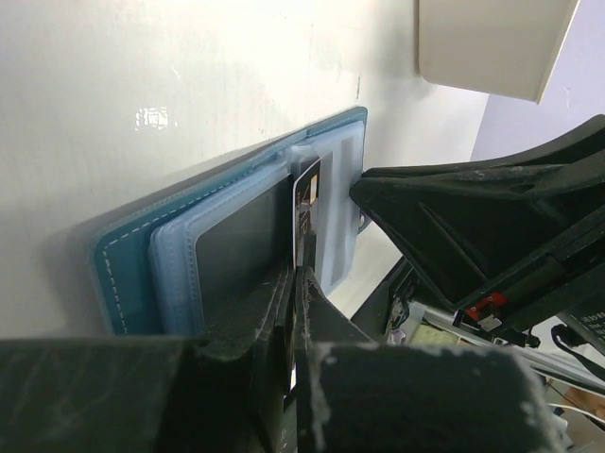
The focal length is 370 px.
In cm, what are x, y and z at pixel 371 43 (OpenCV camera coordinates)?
(3.2, -9.3, 18.3)

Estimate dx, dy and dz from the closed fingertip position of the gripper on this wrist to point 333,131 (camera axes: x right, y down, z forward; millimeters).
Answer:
(17, -61, 17)

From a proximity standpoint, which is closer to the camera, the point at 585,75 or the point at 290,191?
the point at 290,191

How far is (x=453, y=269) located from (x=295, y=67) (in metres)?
0.12

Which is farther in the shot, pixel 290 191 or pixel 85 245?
pixel 290 191

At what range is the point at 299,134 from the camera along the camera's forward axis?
15.0cm

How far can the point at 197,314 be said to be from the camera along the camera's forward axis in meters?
0.11

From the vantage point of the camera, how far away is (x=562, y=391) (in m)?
0.77

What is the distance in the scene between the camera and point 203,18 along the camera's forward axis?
97 mm

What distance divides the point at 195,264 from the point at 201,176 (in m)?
0.03

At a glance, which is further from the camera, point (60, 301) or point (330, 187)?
point (330, 187)

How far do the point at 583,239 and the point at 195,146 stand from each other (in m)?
0.15

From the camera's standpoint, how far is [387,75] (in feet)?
0.70

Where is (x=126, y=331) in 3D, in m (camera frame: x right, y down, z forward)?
(-0.048, 0.027, 0.098)

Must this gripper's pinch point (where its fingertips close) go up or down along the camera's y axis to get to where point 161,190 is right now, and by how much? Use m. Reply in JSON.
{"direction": "up", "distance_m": 0.027}

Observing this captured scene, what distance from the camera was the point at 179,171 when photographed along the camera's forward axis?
4.20 inches

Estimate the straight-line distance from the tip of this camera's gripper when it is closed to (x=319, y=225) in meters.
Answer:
0.03

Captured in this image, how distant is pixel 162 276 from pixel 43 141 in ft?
0.14

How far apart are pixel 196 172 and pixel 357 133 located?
9.7 centimetres

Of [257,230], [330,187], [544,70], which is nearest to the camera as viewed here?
[257,230]

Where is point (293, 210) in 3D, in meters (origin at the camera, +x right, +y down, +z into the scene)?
(-0.005, -0.007, 0.141)

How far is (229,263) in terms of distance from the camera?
4.75 inches

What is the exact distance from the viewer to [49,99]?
0.07 m

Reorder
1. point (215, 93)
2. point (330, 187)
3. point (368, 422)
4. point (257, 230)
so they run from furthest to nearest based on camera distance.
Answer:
point (330, 187), point (257, 230), point (215, 93), point (368, 422)

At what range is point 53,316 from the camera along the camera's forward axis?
8.8 cm

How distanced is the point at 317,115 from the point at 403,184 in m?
0.06

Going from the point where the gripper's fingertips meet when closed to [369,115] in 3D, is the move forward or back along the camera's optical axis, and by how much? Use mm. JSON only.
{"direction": "forward", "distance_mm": 60}
